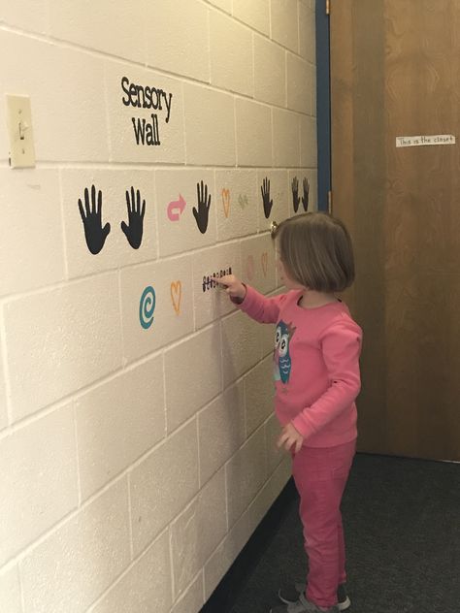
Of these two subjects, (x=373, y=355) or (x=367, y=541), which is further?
(x=373, y=355)

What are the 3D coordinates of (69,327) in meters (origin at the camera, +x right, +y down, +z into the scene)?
(-0.31, 0.04, 1.37)

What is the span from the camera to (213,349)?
6.75 feet

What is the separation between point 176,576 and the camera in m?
1.85

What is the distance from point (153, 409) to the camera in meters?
1.70

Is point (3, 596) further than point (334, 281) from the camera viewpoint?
No

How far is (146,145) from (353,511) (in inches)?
68.5

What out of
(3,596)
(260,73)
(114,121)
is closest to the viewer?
(3,596)

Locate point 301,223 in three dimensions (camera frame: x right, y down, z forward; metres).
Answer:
(0.20, -0.23, 1.99)

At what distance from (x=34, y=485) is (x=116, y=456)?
287mm

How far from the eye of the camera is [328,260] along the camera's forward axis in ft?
6.47

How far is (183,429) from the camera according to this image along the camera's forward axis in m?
1.87

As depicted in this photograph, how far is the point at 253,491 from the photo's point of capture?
8.00ft

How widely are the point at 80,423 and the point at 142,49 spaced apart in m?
0.83

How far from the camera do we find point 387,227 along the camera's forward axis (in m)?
3.02

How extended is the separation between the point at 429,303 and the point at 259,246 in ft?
3.26

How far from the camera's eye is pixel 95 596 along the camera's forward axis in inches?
58.8

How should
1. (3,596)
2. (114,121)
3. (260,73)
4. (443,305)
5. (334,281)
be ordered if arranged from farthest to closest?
(443,305), (260,73), (334,281), (114,121), (3,596)

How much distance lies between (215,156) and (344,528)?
1450mm

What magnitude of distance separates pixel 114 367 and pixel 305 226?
2.42 ft

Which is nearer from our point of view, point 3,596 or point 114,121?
point 3,596

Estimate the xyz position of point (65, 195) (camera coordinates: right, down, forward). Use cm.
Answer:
(-31, -21, 134)

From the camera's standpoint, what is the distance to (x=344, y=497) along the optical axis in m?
2.87
